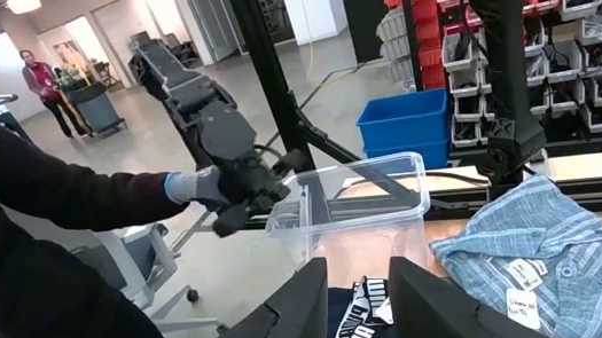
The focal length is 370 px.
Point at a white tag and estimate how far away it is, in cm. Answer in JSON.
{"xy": [521, 298], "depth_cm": 46.0}
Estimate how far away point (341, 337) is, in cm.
51.1
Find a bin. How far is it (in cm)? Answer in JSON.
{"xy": [383, 223], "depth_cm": 53.6}
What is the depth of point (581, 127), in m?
2.064
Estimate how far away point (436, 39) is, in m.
2.485
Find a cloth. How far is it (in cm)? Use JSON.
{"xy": [533, 241], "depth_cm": 51.3}
